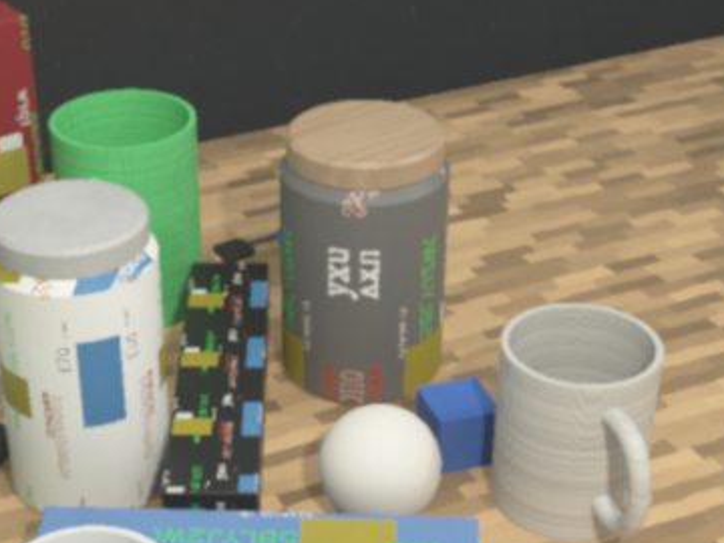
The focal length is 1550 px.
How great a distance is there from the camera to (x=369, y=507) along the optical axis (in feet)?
2.28

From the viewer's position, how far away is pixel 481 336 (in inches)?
34.32

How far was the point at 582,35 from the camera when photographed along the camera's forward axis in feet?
4.71

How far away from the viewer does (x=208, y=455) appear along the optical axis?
708mm

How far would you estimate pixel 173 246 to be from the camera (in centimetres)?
85.5

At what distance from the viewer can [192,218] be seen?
0.86 metres

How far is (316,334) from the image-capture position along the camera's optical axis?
790 millimetres

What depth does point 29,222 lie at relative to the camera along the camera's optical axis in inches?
26.43

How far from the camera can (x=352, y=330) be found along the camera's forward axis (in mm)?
781

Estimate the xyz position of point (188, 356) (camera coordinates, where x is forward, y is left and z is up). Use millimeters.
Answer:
(780, 88, -43)

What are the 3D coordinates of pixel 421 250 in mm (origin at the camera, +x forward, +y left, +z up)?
(771, -29, 10)
